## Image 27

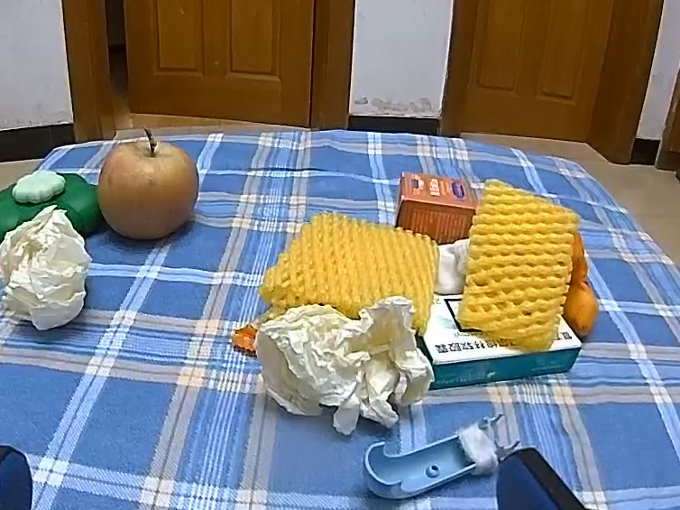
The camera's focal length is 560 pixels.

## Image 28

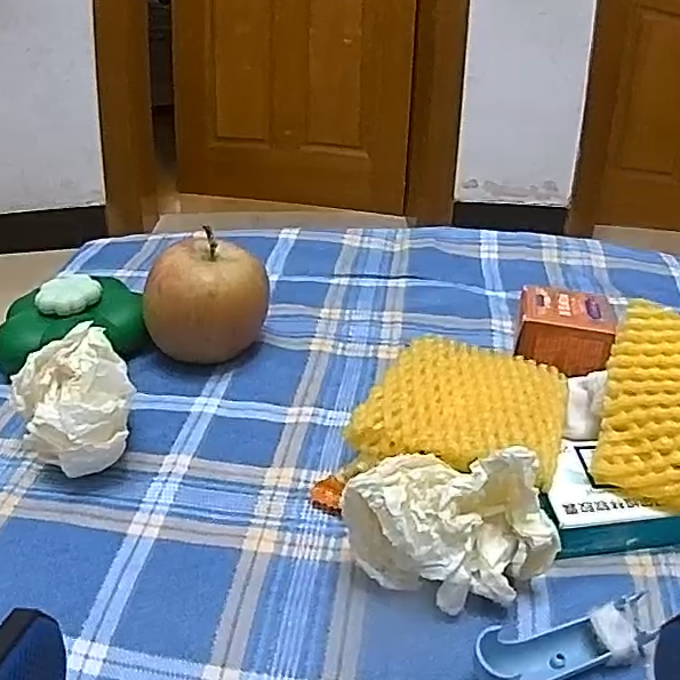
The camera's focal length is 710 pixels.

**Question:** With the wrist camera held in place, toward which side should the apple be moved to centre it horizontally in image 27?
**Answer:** right

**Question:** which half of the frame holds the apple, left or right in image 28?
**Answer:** left

